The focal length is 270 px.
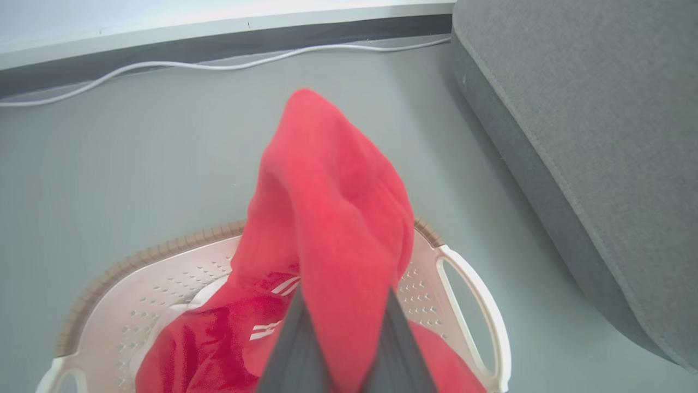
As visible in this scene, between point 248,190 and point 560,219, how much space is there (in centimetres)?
41.0

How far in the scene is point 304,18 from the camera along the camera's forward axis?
0.478 m

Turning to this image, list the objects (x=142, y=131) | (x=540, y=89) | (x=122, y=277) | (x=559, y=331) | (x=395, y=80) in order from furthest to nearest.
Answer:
(x=395, y=80) → (x=142, y=131) → (x=559, y=331) → (x=540, y=89) → (x=122, y=277)

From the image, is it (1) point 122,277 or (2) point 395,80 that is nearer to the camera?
(1) point 122,277

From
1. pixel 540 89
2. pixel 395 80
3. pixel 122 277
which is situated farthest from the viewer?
pixel 395 80

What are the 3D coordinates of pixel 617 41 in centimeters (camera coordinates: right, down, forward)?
(23.7, -14.7, 22.0)

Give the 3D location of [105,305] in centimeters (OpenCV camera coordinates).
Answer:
(-21.5, 8.7, 22.2)

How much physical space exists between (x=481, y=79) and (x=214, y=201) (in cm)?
40.9

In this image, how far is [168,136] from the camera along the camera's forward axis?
398mm

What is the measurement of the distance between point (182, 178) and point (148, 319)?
0.201 metres

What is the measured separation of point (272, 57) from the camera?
0.490 metres

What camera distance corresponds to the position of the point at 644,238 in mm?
235

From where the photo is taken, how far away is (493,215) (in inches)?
15.93

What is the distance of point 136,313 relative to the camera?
0.251 m

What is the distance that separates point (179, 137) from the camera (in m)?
0.401

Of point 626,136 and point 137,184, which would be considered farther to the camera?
point 137,184

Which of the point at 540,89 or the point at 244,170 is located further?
the point at 244,170

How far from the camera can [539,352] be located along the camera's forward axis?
0.322 metres

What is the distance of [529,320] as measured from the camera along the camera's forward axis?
1.116 feet

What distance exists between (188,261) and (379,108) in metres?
0.368

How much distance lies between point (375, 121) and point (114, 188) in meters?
0.399

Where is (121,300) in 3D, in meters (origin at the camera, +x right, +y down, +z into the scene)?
(-0.212, 0.087, 0.236)

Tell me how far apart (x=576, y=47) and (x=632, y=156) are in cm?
11.7
